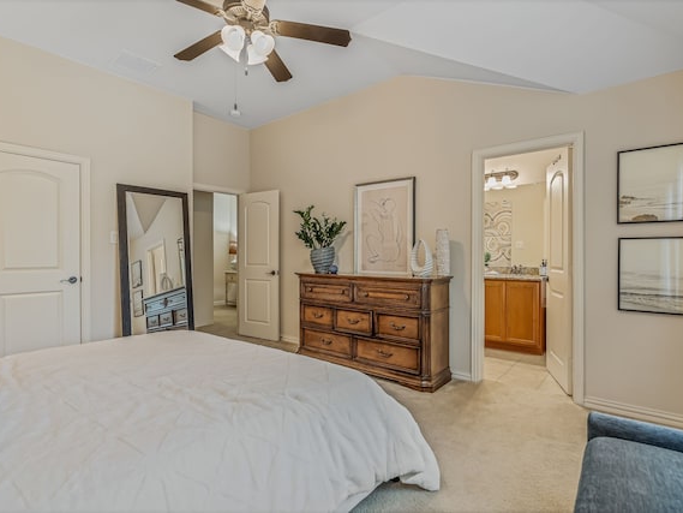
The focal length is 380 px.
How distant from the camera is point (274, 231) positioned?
16.2 ft

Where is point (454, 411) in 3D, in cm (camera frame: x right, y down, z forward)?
(84, 115, 281)

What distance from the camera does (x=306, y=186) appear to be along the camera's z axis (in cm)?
475

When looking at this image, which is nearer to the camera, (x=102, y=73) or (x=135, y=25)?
(x=135, y=25)

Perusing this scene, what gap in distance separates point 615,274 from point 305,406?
2.60 m

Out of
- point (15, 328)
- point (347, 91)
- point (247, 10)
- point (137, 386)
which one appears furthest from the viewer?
point (347, 91)

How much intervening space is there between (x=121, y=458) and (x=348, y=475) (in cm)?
82

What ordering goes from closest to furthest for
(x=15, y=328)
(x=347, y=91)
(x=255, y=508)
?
1. (x=255, y=508)
2. (x=15, y=328)
3. (x=347, y=91)

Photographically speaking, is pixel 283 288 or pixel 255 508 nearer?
pixel 255 508

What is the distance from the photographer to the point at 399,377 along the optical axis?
3.34 m

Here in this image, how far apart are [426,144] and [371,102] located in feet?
2.83

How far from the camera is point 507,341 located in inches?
182

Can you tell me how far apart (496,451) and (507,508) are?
53 centimetres

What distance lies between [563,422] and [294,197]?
3.66 meters

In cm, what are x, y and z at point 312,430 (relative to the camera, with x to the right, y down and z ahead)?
(-10, 63, 138)

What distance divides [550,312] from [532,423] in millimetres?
1542

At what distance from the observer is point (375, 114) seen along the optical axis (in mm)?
4088

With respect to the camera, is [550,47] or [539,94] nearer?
[550,47]

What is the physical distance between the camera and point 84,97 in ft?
11.8

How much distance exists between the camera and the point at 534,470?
2046mm

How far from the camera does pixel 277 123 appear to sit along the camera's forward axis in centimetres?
507

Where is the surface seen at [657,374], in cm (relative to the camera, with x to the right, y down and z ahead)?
(223, 83, 263)

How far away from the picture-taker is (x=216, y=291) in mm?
8607
